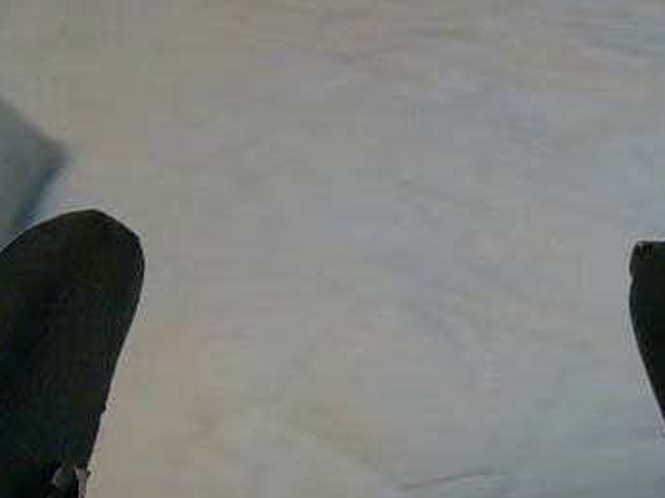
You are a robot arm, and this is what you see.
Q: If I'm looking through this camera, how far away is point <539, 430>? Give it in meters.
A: 0.40
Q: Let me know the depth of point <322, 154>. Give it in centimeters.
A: 60
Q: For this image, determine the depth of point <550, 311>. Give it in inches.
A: 17
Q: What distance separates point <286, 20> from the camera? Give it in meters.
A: 0.85
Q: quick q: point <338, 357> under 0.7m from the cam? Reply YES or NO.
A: YES
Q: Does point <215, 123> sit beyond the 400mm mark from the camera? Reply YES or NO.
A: YES
